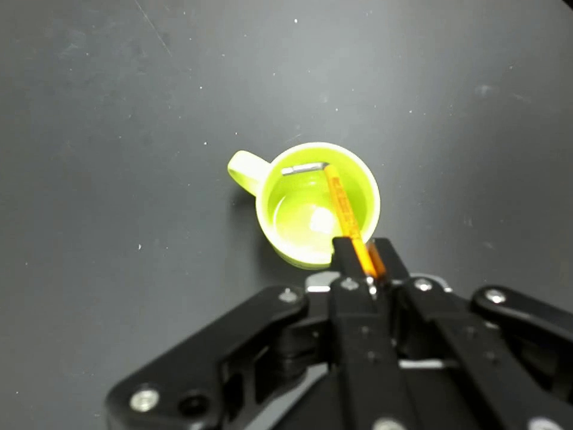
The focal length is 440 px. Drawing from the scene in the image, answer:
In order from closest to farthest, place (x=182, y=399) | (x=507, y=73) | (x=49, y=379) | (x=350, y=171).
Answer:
(x=182, y=399), (x=350, y=171), (x=49, y=379), (x=507, y=73)

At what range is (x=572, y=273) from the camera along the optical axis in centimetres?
38.7

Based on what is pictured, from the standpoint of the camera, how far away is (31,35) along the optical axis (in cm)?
44.0

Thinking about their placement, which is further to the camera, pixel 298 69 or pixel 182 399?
pixel 298 69

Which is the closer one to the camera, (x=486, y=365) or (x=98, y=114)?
(x=486, y=365)

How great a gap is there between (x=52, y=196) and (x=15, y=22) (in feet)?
0.62

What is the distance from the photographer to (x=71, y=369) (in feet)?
1.26

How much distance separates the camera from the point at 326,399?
0.282 feet

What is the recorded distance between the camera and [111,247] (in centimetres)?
40.2

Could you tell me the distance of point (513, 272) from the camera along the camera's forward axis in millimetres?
389

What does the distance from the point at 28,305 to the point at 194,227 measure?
0.17m

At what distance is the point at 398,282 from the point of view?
134 mm

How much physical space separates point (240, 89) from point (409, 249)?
0.720ft

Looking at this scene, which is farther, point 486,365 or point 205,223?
point 205,223

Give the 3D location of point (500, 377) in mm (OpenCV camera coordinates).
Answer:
(40, 30, 82)

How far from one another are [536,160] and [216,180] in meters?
0.30

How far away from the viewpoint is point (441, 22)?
0.43 m

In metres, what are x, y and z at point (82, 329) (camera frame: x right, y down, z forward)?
(-0.182, 0.103, 0.390)

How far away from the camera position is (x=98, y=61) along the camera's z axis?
433 millimetres

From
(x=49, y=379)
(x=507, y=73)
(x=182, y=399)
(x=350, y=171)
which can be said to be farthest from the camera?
(x=507, y=73)

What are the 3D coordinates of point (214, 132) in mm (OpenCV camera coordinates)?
(-69, -79, 418)

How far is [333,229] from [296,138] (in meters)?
0.09

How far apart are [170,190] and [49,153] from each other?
0.12 meters
